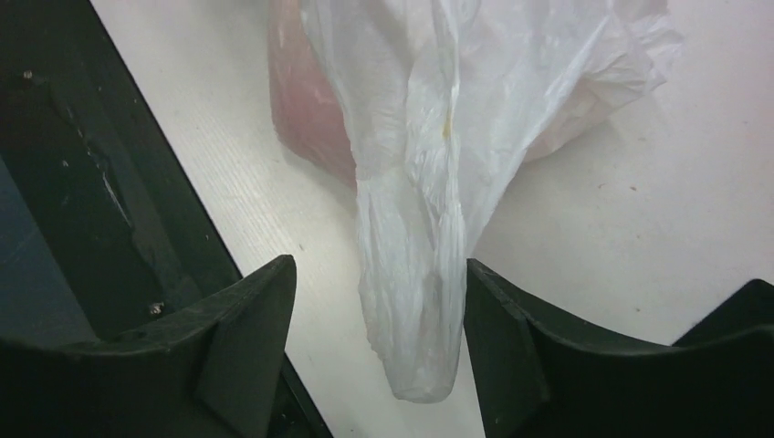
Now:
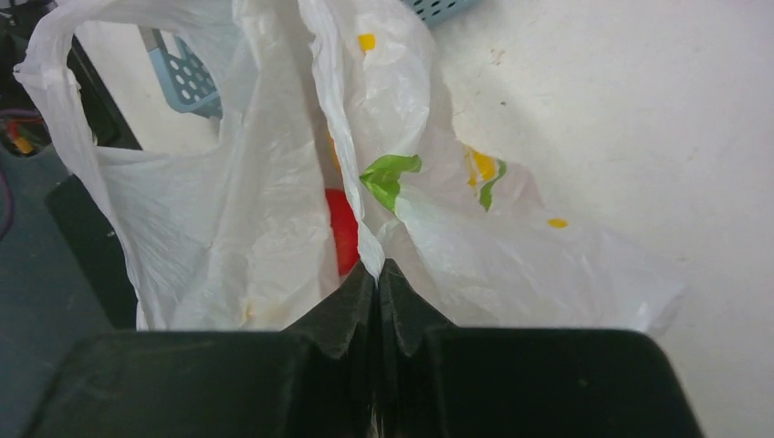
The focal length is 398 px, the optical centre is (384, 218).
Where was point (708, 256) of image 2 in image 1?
[665, 137]
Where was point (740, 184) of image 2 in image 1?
[693, 74]
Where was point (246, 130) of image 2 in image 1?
out of view
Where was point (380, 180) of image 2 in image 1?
out of view
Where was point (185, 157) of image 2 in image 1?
out of view
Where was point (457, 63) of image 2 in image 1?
out of view
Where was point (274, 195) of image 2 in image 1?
out of view
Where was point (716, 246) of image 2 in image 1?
[671, 128]
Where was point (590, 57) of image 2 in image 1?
out of view
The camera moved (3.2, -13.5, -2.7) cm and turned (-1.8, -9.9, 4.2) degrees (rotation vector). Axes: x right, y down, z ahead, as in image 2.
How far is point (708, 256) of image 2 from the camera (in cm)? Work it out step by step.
Same point in image 1: (665, 137)
Lens distortion: small
Without the rotation = (665, 137) rotated by (1.8, 9.9, -4.2) degrees = (778, 83)
Parallax in y = 83 - 256 = -173 px
Pixels from centre = 83 - 218 = -135 px
Depth = (focal length · move down - pixels from centre · move ahead) / parallax = (398 · (-13.5) - (-135) · (-2.7)) / (-173) = (-5373 - 364.5) / (-173) = -5737.5 / (-173) = 33.2 cm
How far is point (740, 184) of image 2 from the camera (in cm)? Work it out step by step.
Same point in image 1: (693, 74)
Lens distortion: small
Without the rotation = (693, 74) rotated by (1.8, 9.9, -4.2) degrees = (813, 4)
Parallax in y = 4 - 184 = -180 px
Pixels from centre = 4 - 218 = -214 px
Depth = (focal length · move down - pixels from centre · move ahead) / parallax = (398 · (-13.5) - (-214) · (-2.7)) / (-180) = (-5373 - 577.8) / (-180) = -5950.8 / (-180) = 33.1 cm
